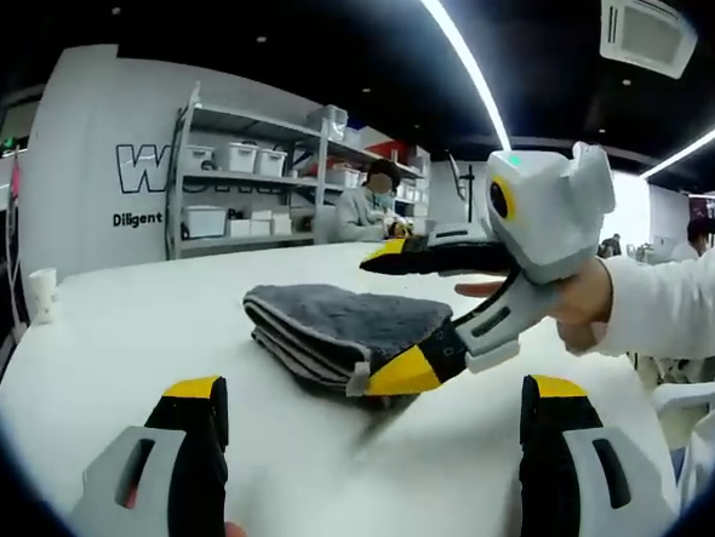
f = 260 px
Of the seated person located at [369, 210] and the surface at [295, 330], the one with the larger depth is the seated person located at [369, 210].
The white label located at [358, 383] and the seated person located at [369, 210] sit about 1.637 metres from each other.
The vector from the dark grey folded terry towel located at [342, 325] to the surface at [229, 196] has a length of 2.811 metres.
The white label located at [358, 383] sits 0.138 metres from the camera.
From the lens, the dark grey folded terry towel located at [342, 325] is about 0.216 metres away.
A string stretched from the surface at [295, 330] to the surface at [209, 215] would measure 2.265 metres.
